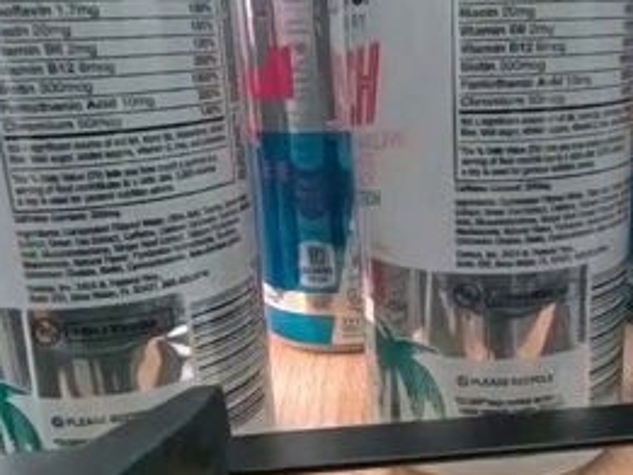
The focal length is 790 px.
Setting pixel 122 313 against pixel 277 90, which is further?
pixel 277 90

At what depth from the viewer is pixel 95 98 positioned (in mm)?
134

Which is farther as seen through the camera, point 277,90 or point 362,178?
point 277,90

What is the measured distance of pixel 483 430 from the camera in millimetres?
147

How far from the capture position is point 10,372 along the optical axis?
0.150 m

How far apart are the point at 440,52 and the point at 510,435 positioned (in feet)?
0.234

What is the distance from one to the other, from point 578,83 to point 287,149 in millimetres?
107

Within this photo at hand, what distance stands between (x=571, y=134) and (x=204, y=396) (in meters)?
0.078

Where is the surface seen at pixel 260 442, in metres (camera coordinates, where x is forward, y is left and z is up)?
(0.149, 0.010, -0.039)

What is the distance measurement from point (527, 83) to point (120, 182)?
70 mm

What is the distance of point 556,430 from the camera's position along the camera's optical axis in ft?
0.474

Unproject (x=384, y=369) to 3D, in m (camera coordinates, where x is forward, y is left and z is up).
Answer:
(0.166, -0.015, -0.028)

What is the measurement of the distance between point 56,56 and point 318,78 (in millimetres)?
96

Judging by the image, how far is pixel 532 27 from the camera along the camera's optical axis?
0.131 meters

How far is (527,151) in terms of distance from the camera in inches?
5.37

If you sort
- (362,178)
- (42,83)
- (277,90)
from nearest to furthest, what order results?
(42,83) < (362,178) < (277,90)

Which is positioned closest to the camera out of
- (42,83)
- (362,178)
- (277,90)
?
(42,83)

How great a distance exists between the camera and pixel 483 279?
14.4 cm

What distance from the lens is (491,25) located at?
0.432ft

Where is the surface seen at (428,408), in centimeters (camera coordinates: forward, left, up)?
(15.7, -2.3, -3.5)

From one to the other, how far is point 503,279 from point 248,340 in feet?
0.172

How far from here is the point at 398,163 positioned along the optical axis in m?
0.147

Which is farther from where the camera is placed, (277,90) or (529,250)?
(277,90)
